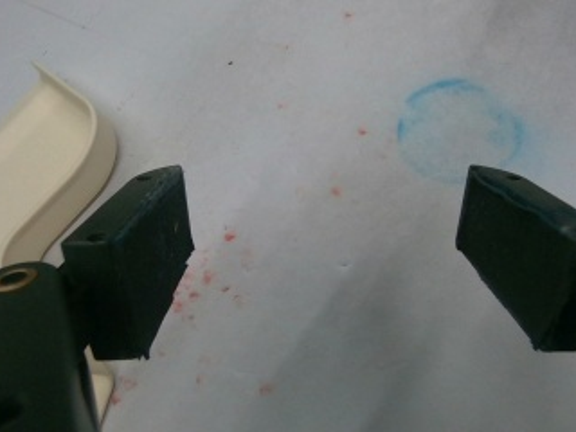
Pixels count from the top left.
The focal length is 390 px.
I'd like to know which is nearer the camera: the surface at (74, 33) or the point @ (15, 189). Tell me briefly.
The point @ (15, 189).
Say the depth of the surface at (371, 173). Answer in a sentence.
The depth is 6.0 inches.
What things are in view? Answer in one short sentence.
There are two dark gripper fingers, a cream curved object, a blue ring mark and small red specks on a pale surface.
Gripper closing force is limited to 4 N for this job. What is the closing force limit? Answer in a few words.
4 N
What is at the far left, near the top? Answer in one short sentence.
It is a smooth cream-coloured object with a curved, raised edge.
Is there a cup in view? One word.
No
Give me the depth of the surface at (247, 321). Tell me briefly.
Close to 5.5 inches.
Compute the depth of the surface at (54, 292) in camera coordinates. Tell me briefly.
Roughly 2.8 inches.
